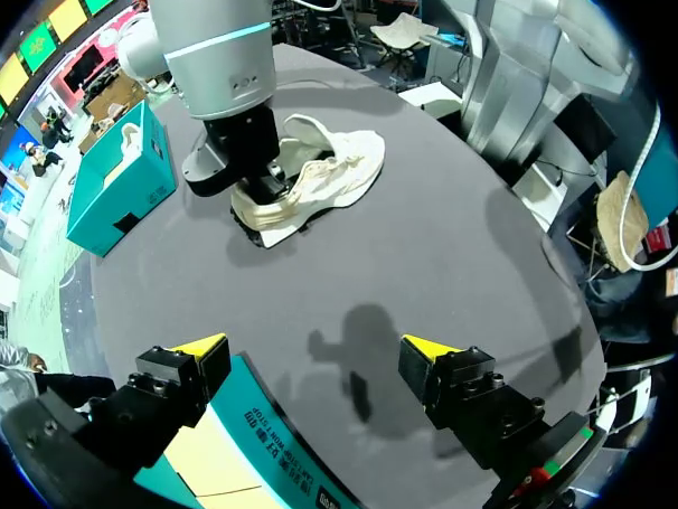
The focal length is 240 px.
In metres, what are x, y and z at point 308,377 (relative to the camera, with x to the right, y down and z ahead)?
(-0.043, 0.178, 0.308)

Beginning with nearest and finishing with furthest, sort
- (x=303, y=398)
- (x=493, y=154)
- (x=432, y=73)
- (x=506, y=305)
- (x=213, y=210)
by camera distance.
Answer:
1. (x=303, y=398)
2. (x=506, y=305)
3. (x=213, y=210)
4. (x=493, y=154)
5. (x=432, y=73)

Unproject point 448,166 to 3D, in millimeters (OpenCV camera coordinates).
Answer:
(227, -181, 428)

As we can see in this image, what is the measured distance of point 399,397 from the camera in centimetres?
29.3

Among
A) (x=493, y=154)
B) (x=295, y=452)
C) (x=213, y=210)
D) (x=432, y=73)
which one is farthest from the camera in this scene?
(x=432, y=73)

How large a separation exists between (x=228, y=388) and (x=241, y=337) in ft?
0.36

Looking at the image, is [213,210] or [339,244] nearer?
[339,244]

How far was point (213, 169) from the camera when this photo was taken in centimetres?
21.1

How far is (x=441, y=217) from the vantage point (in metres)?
0.39

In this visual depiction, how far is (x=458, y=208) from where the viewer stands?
0.39 m

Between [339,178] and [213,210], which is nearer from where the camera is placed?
[339,178]

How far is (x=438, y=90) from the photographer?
2.815ft

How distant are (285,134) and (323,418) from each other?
0.55m

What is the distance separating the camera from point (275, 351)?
32.2 cm

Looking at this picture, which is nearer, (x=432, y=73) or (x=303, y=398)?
(x=303, y=398)

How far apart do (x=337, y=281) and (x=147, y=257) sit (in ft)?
1.33

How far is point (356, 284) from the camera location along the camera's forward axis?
355mm

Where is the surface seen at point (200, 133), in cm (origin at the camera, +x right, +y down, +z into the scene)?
(-37.3, -33.3, 50.5)

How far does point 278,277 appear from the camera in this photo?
362 millimetres

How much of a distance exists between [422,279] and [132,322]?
22.18 inches

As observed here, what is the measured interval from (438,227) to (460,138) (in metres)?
0.66

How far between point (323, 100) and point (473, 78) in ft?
1.75

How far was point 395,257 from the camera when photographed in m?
0.37
